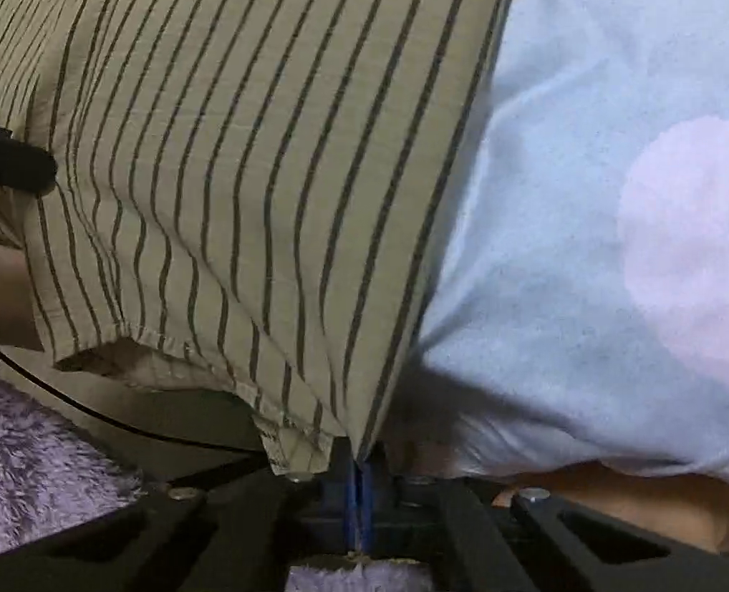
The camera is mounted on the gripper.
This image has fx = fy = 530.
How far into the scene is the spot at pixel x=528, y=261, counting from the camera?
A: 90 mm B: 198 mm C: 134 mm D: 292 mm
C: 134 mm
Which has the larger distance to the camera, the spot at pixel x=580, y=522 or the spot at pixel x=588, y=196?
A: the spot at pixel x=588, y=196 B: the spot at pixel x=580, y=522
A: the spot at pixel x=588, y=196
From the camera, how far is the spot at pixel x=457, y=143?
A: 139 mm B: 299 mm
A: 139 mm
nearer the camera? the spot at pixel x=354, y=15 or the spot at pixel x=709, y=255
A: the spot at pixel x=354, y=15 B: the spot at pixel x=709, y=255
B: the spot at pixel x=709, y=255
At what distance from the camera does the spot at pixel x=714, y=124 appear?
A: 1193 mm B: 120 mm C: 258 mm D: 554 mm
B: 120 mm
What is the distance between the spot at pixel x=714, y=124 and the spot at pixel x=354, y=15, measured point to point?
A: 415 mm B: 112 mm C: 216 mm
B: 112 mm
